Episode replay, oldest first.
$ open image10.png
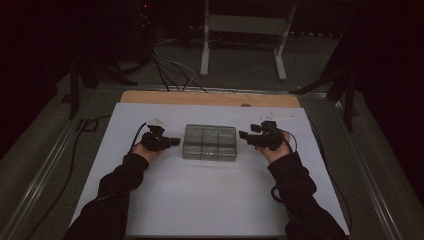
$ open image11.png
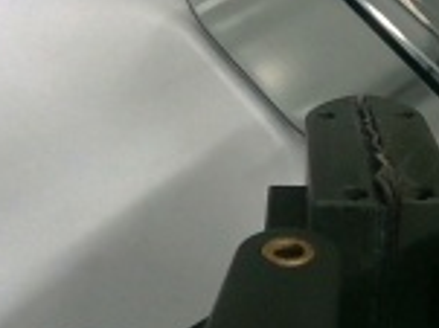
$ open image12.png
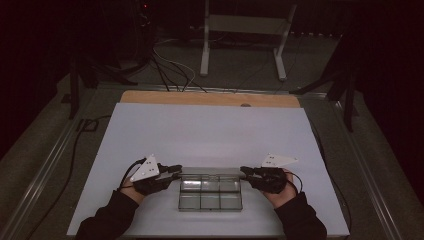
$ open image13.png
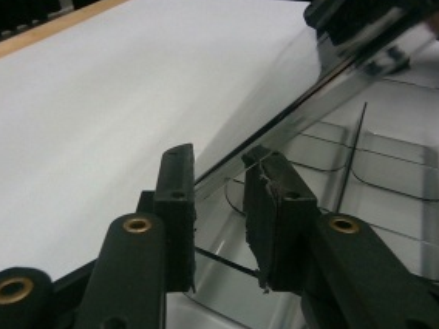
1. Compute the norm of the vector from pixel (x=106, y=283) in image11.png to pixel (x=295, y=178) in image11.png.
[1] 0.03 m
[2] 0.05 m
2
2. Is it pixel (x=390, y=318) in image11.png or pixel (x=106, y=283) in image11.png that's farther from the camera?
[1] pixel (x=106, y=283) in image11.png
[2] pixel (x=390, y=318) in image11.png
1
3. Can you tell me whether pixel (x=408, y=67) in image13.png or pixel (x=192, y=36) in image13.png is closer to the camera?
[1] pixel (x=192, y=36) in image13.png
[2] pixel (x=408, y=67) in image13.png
2
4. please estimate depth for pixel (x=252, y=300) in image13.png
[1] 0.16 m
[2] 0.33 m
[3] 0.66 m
1
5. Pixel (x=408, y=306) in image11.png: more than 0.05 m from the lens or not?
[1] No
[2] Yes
2
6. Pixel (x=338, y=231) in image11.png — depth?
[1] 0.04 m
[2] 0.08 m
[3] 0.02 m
2
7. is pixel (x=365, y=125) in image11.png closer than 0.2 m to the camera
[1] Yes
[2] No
1
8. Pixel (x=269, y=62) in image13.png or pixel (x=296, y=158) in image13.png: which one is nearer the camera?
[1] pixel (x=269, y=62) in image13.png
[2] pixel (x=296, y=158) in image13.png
2
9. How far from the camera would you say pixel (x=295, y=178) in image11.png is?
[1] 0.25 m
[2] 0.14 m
2
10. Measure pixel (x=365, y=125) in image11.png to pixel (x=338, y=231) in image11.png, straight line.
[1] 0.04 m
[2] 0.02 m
2
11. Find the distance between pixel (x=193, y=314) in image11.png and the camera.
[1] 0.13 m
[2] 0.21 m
1
